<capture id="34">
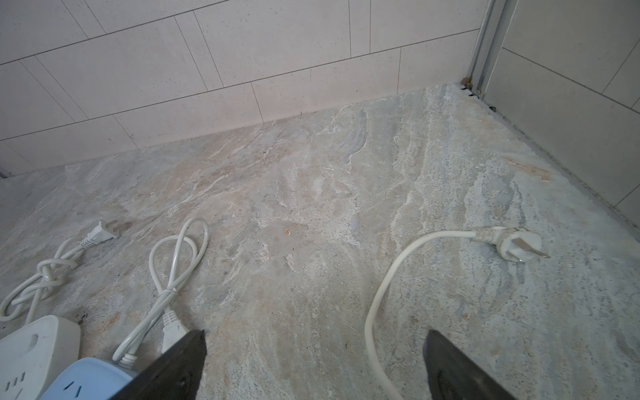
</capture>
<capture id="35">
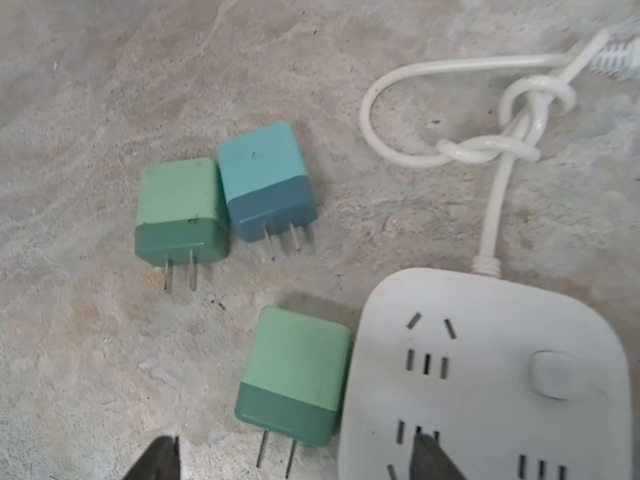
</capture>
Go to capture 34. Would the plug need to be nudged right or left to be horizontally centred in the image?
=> Left.
